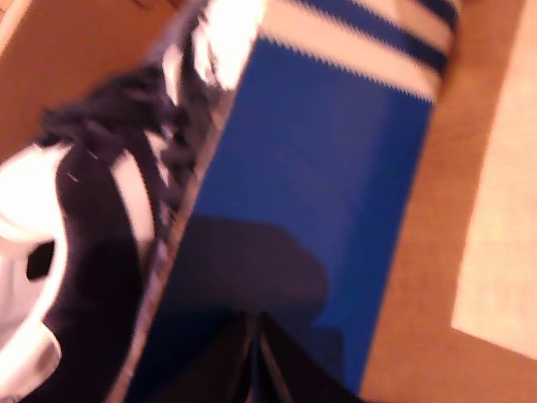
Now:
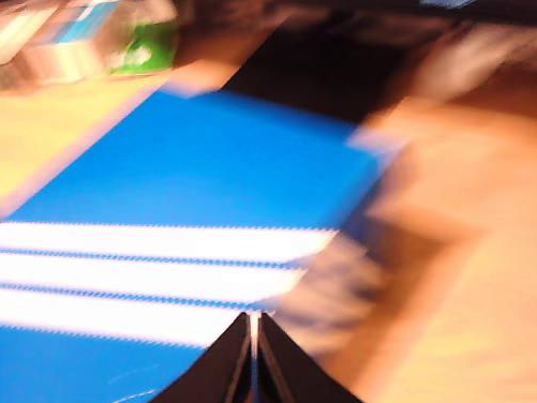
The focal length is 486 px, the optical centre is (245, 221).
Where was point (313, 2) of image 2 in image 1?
out of view
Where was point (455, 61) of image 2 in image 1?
out of view
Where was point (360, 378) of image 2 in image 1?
[432, 181]
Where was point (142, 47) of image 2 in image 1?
out of view
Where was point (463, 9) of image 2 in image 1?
out of view
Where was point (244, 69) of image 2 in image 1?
out of view
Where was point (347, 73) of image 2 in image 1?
out of view
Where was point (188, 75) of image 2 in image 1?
out of view
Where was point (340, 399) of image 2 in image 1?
on the gripper
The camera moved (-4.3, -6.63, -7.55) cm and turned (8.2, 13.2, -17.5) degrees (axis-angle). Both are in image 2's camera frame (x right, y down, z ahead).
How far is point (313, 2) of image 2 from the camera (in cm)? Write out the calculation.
In image 1: out of view, so can't triangulate
Depth by eye ≈ 36.9 cm
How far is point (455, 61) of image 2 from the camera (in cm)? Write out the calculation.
In image 1: out of view, so can't triangulate
Depth by eye ≈ 43.1 cm
